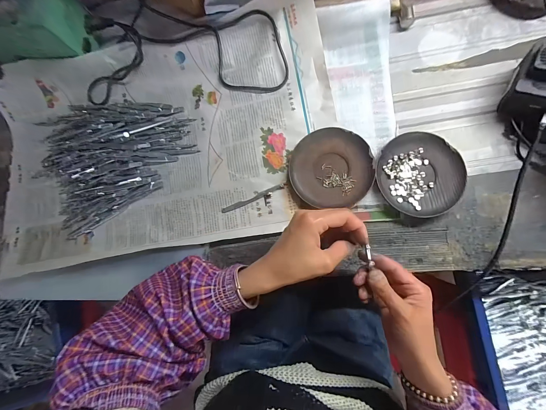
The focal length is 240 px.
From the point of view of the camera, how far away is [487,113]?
34.5 centimetres

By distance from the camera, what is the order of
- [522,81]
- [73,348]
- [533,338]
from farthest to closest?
[533,338]
[522,81]
[73,348]

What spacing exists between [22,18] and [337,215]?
500 millimetres

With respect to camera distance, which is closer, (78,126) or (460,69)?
(460,69)

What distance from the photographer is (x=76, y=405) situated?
0.229 m

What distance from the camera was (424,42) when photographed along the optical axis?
365 millimetres

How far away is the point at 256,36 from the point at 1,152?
496 millimetres

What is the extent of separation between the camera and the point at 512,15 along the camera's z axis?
1.158ft

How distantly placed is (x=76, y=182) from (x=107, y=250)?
12.6 cm

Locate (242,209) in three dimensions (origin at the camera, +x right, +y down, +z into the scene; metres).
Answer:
(-0.046, 0.007, 0.362)

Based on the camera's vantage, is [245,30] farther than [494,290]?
No

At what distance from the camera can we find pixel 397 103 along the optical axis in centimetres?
36.1

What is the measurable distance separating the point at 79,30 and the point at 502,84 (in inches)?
25.81

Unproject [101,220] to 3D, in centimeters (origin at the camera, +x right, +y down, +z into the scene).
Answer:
(-27.3, 2.4, 38.1)

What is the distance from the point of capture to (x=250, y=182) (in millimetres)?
366

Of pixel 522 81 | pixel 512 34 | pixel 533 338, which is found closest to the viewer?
pixel 522 81

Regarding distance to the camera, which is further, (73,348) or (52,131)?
(52,131)

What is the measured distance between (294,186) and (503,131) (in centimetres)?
30.6

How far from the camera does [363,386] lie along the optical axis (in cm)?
35.9

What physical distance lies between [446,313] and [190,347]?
51.9 centimetres

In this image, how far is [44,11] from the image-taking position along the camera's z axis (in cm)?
33.9

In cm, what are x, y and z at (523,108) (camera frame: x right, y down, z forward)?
(33.4, -12.8, 31.9)

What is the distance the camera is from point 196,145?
1.255 feet
